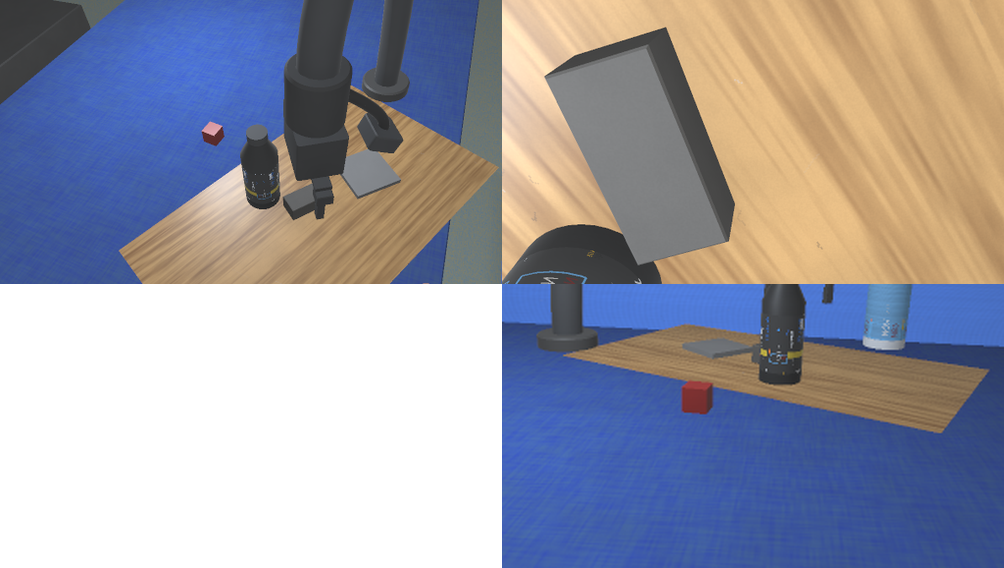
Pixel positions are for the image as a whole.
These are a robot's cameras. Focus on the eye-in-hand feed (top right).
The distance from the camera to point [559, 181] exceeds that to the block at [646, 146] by 1.4 inches.
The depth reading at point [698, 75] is 7.1 inches.
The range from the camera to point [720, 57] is 7.0 inches.
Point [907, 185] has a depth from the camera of 7.5 inches.
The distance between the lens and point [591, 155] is 6.5 inches.
